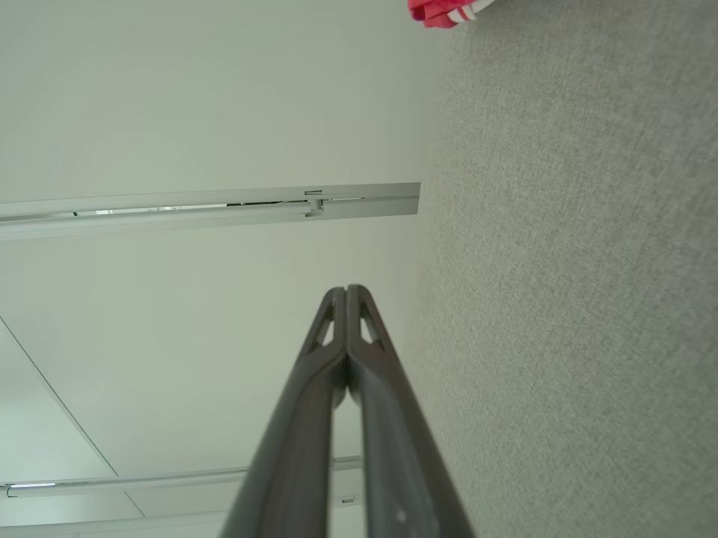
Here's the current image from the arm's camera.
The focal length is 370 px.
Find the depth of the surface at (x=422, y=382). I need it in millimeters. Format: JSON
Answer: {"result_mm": 423}
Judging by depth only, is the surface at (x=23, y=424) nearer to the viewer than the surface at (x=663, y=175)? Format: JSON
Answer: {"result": false}
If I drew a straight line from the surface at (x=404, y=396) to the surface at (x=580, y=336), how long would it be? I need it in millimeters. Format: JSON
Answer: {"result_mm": 141}
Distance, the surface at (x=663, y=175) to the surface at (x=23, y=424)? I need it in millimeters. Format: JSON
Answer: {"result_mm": 1355}
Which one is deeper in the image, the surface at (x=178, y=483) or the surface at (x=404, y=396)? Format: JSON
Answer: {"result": "surface at (x=178, y=483)"}
